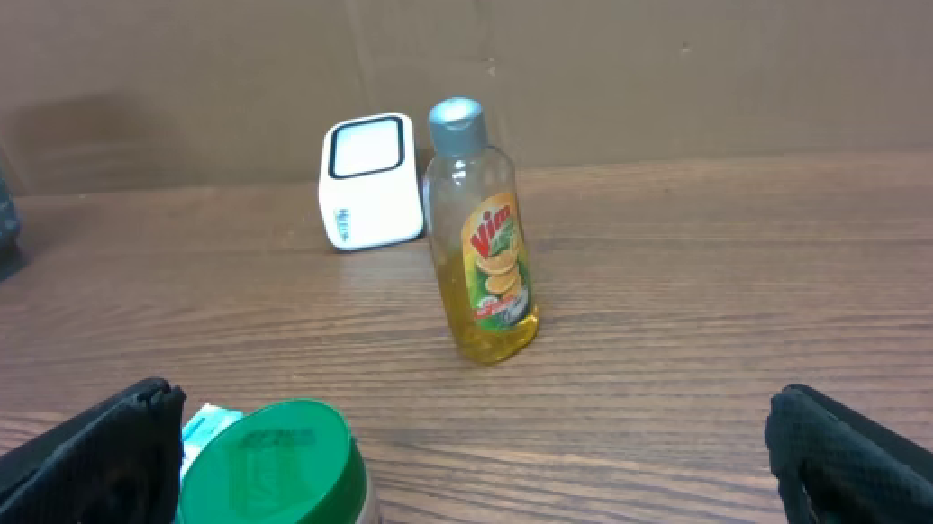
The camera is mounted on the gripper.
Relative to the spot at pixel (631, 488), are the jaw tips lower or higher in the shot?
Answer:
higher
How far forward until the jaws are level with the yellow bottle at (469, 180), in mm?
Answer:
232 mm
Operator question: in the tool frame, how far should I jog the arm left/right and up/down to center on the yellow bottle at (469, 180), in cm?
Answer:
left 1.3 cm, down 5.7 cm
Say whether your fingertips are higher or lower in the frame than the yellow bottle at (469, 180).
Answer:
lower
